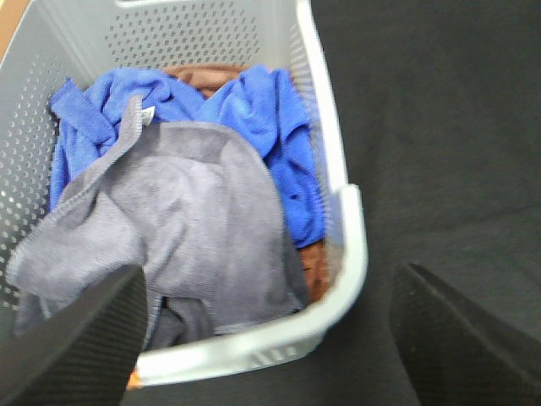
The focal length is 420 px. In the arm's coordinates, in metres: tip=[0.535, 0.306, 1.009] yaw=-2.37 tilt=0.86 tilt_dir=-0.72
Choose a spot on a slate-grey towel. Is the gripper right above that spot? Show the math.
Slate-grey towel: pixel (185, 219)
Spot straight below the gripper: (279, 338)
Offset right in the picture ≈ -0.078 m
Offset up in the picture ≈ 0.104 m
Picture right, in the arm's axes = (cos(yaw), sin(yaw)) = (cos(-2.37), sin(-2.37)) = (-0.717, -0.697)
Picture up, in the arm's axes = (-sin(yaw), cos(yaw)) = (0.697, -0.717)
Move = offset right × picture right + offset up × picture up = -0.078 × (-0.717, -0.697) + 0.104 × (0.697, -0.717) = (0.128, -0.020) m
Target = tip + move = (0.535, 0.306) + (0.128, -0.020) = (0.663, 0.286) m
Distance to move = √(0.128² + (-0.020)²) = 0.130 m
Lined up (within 0.02 m)? 0.130 ≥ 0.02, so no
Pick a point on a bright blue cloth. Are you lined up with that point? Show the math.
Bright blue cloth: pixel (270, 128)
Spot straight below the gripper: (279, 338)
Offset right in the picture ≈ -0.011 m
Offset up in the picture ≈ 0.207 m
Picture right, in the arm's axes = (cos(yaw), sin(yaw)) = (cos(-2.37), sin(-2.37)) = (-0.717, -0.697)
Picture up, in the arm's axes = (-sin(yaw), cos(yaw)) = (0.697, -0.717)
Move = offset right × picture right + offset up × picture up = -0.011 × (-0.717, -0.697) + 0.207 × (0.697, -0.717) = (0.152, -0.141) m
Target = tip + move = (0.535, 0.306) + (0.152, -0.141) = (0.687, 0.165) m
Distance to move = √(0.152² + (-0.141)²) = 0.207 m
Lined up (within 0.02 m)? 0.207 ≥ 0.02, so no
